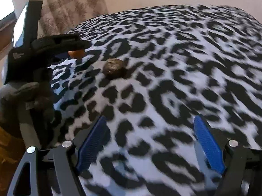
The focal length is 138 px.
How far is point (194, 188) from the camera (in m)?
0.10
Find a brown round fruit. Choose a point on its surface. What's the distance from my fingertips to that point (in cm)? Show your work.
Where the fingertips would meet: at (149, 118), depth ≈ 12.9 cm
Brown round fruit: at (113, 68), depth ≈ 23.0 cm
Ahead = object depth - fingertip depth = 23.0 - 12.9 = 10.1 cm
Right of the fingertips ≈ -6.1 cm
Down from the fingertips ≈ -5.8 cm
Total distance = √(ahead² + right² + down²) = √(10.1² + (-6.1)² + (-5.8)²) = 13.1 cm
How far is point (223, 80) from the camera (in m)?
0.19
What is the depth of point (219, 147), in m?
0.07
